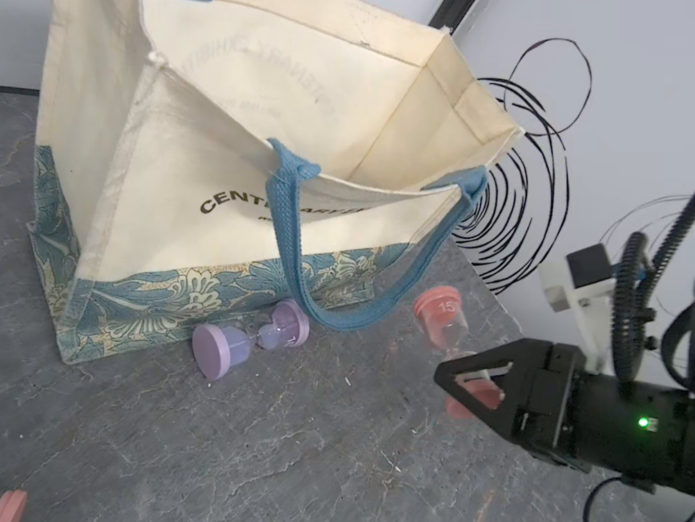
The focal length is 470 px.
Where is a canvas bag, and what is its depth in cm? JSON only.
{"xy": [213, 153], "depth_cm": 25.9}
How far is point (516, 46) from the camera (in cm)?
67.4
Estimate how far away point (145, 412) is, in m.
0.353
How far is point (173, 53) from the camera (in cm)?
33.5
